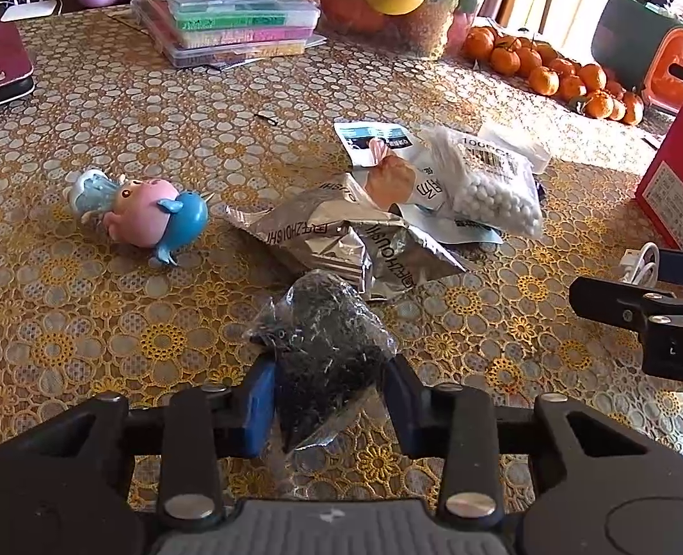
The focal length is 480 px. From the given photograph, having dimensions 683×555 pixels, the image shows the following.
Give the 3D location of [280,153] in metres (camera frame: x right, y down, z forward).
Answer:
(-0.039, -0.078, 0.292)

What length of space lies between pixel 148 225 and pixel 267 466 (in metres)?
0.114

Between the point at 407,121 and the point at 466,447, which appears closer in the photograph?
the point at 466,447

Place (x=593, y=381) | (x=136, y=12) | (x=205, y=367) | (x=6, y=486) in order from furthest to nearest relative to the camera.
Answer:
(x=136, y=12), (x=593, y=381), (x=205, y=367), (x=6, y=486)

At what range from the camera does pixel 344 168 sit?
0.964 feet

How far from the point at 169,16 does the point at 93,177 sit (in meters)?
0.213

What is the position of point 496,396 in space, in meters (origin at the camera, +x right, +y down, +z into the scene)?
(0.068, 0.053, 0.199)

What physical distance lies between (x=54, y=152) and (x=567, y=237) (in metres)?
0.336

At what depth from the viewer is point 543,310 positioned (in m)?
0.241

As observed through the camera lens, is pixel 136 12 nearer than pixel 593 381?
No

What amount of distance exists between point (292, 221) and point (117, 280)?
8.5 cm

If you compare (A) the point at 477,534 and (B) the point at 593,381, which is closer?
(A) the point at 477,534

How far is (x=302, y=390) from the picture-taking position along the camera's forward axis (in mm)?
141

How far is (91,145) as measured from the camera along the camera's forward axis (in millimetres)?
265

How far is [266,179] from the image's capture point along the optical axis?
272 millimetres

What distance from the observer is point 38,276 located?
19.3cm

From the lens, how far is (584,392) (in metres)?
0.208

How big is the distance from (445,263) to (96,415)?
0.160m

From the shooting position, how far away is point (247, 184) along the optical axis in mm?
265

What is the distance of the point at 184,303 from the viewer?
202 millimetres

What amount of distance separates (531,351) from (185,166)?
216 millimetres

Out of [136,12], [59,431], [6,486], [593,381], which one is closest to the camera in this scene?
[6,486]

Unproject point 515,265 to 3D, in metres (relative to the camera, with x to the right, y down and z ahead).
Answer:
(0.099, -0.006, 0.261)
